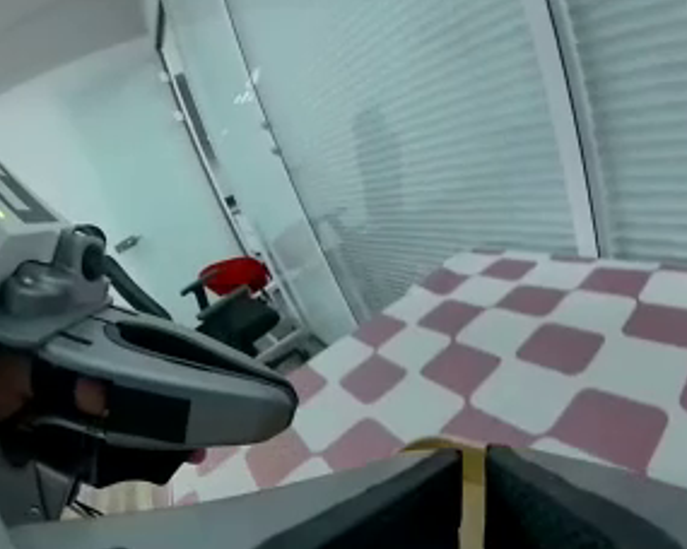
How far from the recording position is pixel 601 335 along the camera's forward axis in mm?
301

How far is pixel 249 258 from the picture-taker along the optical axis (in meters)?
2.162

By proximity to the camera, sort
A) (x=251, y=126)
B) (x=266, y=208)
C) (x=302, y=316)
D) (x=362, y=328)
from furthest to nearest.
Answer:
1. (x=302, y=316)
2. (x=266, y=208)
3. (x=251, y=126)
4. (x=362, y=328)

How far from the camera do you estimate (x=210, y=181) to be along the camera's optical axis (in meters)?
2.693

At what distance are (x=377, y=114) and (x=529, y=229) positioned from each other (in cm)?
41.6

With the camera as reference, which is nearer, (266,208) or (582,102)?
(582,102)

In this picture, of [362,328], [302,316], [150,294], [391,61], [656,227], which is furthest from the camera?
[150,294]

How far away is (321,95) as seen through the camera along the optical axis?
0.910 meters

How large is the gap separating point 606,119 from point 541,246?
0.246 m

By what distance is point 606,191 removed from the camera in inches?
15.71

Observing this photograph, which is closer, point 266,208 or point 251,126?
point 251,126

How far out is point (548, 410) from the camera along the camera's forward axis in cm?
26.4

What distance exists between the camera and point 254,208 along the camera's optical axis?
190.7 cm

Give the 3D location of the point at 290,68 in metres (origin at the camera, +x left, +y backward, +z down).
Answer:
(0.176, -0.985, -0.566)

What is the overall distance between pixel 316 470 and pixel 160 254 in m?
2.619

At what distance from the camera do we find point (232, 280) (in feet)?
6.778

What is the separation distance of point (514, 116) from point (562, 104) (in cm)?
10.3

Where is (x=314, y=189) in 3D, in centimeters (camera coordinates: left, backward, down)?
(10.0, -122.0, -27.7)

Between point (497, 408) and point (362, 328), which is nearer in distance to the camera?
point (497, 408)

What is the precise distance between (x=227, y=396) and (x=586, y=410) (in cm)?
26.5

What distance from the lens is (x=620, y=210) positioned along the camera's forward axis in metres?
0.391

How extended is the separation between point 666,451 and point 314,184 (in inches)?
45.59

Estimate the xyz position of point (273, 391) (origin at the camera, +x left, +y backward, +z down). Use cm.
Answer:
(3.2, -16.4, 5.0)
